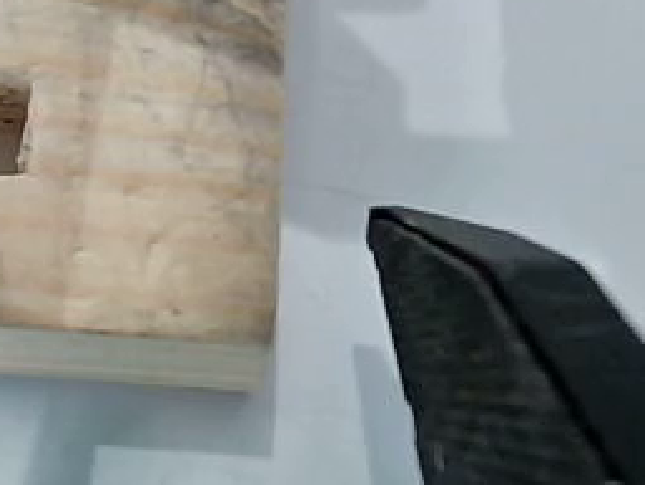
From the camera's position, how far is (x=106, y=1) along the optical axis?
10.4 centimetres

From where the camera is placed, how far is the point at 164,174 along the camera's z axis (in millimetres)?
98

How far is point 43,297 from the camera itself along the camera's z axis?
0.090 metres

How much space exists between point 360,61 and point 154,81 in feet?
0.174

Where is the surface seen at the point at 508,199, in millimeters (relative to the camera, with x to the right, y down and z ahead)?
(31, -8, 139)

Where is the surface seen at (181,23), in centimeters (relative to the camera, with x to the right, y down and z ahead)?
(-2.0, -3.1, 10.5)

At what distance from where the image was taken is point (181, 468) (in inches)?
4.46

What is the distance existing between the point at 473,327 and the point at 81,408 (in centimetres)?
6.4

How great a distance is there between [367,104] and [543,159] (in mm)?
31

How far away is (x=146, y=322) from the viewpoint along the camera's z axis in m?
0.092

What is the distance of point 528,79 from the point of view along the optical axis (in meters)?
0.148

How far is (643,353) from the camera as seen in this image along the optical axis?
6.9 cm

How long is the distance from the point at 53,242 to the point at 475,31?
9.4 cm

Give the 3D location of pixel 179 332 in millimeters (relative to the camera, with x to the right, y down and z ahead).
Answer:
(-17, 11, 93)

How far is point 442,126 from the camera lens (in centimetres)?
14.2

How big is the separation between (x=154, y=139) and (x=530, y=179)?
0.234ft

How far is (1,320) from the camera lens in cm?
8.8
